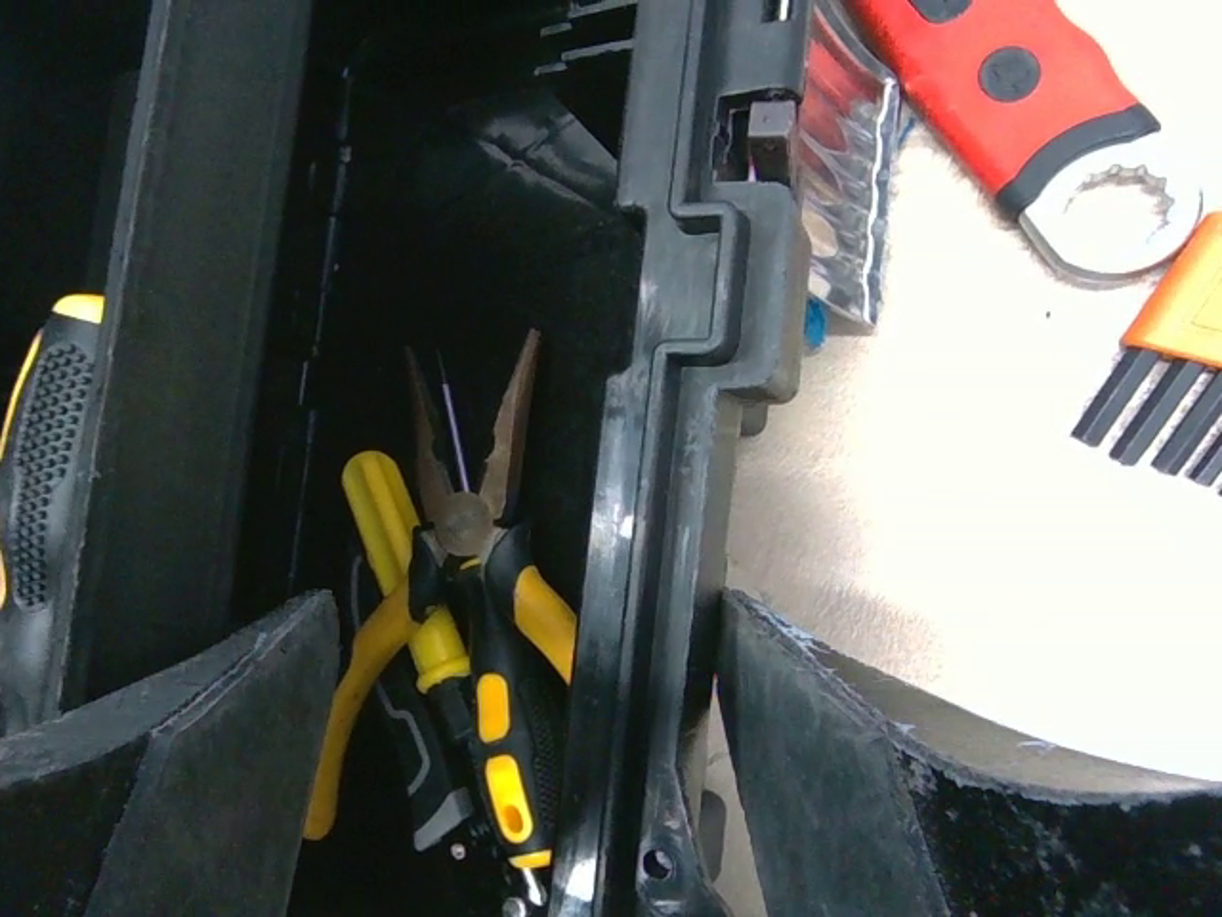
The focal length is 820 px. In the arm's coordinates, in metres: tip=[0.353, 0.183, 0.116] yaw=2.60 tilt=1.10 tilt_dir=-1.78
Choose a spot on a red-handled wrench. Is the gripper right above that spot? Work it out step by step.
Red-handled wrench: pixel (1030, 106)
Spot straight below the gripper: (572, 609)
Offset right in the picture: about 0.094 m
Offset up in the picture: about 0.115 m
Picture right, in the arm's axes = (cos(yaw), sin(yaw)) = (cos(2.60), sin(2.60)) = (-0.857, 0.516)
Picture up, in the arm's axes = (-sin(yaw), cos(yaw)) = (-0.516, -0.857)
Move = offset right * picture right + offset up * picture up = 0.094 * (-0.857, 0.516) + 0.115 * (-0.516, -0.857) = (-0.140, -0.050) m
New position = tip + move = (0.353, 0.183) + (-0.140, -0.050) = (0.213, 0.133) m
Distance to move = sqrt((-0.140)^2 + (-0.050)^2) = 0.149 m
Lined up (within 0.02 m)? 0.149 >= 0.02, so no
